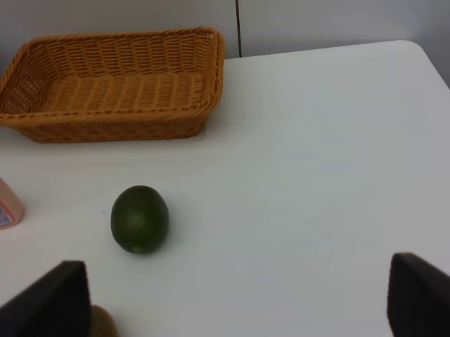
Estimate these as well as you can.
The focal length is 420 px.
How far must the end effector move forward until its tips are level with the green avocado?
26.1 centimeters

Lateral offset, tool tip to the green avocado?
8.4 centimeters left

